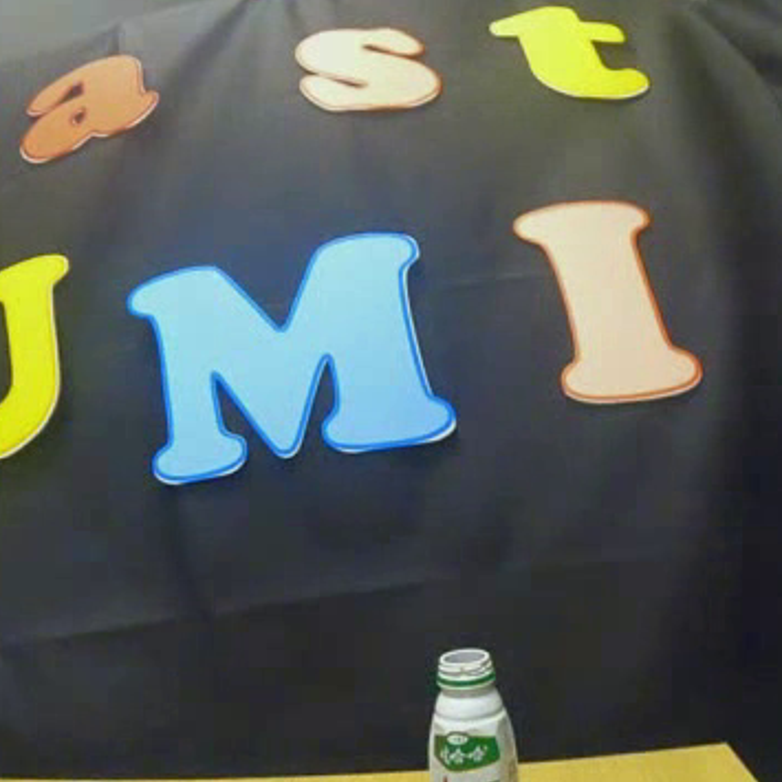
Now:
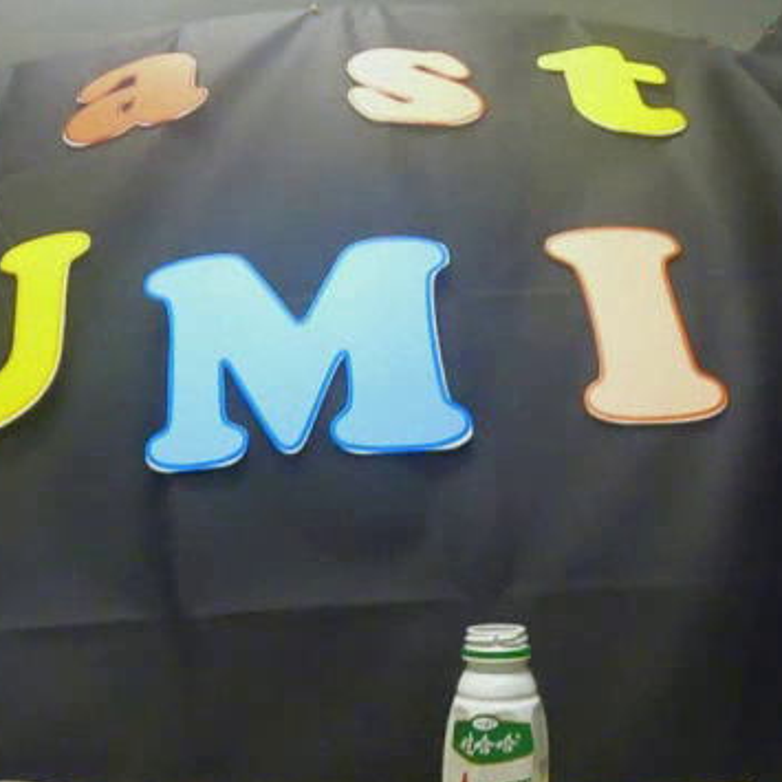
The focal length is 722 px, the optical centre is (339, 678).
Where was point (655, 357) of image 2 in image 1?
[628, 335]
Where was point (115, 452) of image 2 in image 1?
[125, 468]
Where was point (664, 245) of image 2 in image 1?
[632, 218]
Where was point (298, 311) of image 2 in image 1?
[278, 318]
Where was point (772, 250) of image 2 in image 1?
[743, 213]
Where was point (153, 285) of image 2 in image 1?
[136, 303]
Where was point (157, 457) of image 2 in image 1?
[164, 470]
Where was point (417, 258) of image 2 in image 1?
[388, 254]
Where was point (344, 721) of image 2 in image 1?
[359, 698]
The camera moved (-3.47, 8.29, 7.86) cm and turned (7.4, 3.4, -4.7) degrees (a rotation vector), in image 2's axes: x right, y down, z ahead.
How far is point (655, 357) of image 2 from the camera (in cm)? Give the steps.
Same point in image 1: (628, 335)
Lens distortion: too large to triangulate
Depth by eye ≈ 66.1 cm
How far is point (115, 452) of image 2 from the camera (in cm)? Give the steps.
Same point in image 1: (125, 468)
Lens distortion: too large to triangulate
Depth by eye ≈ 72.9 cm
